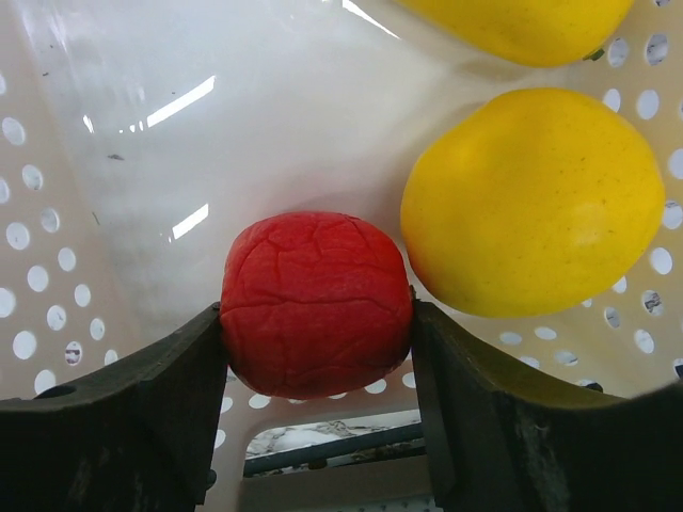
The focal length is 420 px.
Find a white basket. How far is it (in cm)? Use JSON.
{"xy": [169, 123], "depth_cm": 15.1}
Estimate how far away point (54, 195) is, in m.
0.144
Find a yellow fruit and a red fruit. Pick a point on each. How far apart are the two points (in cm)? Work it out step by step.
Yellow fruit: pixel (531, 207), depth ≈ 11.3 cm
Red fruit: pixel (316, 306), depth ≈ 11.7 cm
Difference in the image plane ≈ 6.5 cm
Depth difference = 11.7 − 11.3 = 0.4 cm
Distance = √(difference in the image plane² + depth difference²) = √(6.5² + 0.4²) = 6.5 cm
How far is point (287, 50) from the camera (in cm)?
14.4
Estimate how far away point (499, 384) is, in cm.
7.6
